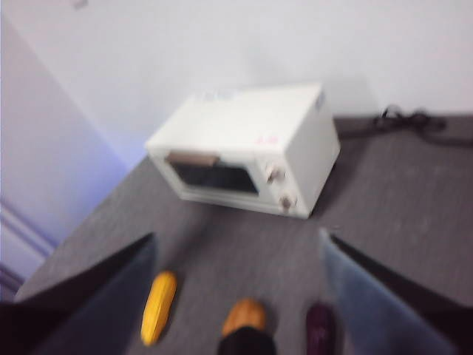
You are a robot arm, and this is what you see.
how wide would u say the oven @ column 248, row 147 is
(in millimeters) 267 mm
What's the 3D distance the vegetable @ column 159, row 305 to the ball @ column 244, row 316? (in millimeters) 187 mm
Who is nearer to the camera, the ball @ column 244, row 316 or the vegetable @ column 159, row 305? the ball
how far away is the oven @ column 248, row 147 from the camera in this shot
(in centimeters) 58.0 cm
